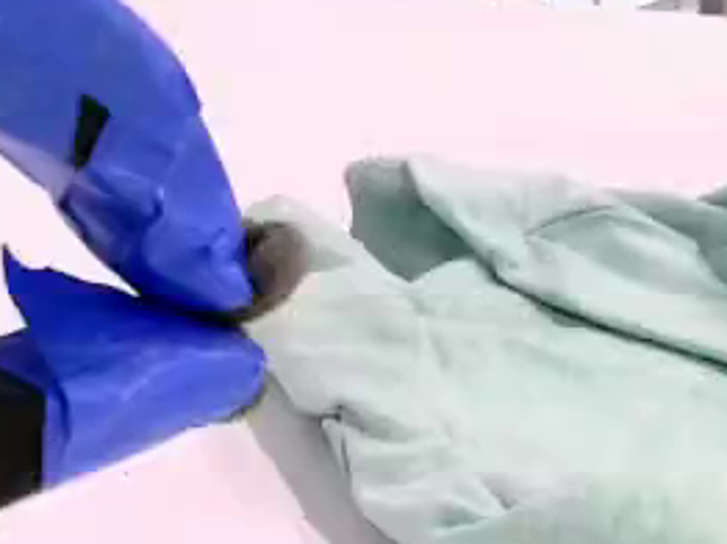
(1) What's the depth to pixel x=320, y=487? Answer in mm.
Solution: 222 millimetres.
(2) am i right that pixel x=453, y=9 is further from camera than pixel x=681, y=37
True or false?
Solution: true
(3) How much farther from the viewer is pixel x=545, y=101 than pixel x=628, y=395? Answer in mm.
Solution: The gap is 253 millimetres.
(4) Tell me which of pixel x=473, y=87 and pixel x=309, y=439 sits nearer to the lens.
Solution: Pixel x=309, y=439 is nearer.
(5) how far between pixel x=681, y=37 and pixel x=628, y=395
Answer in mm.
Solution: Straight line: 410 millimetres.
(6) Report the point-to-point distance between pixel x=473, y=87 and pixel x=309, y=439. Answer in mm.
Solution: About 297 millimetres.
